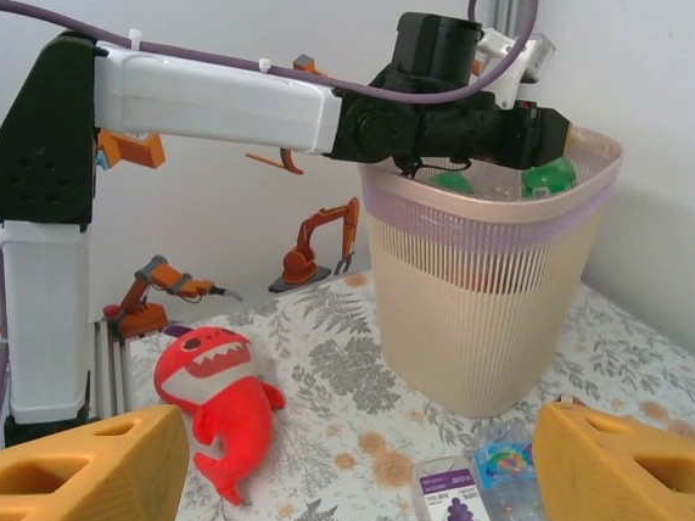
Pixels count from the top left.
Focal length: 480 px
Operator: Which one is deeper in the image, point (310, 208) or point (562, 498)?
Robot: point (310, 208)
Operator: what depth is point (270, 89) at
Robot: 35.9 cm
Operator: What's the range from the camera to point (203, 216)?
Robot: 76.9 cm
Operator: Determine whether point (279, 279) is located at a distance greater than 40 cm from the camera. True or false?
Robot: true
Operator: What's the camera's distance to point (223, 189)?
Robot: 76.1 cm
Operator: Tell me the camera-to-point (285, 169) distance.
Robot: 78.9 cm
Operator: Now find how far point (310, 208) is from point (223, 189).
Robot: 15.8 cm
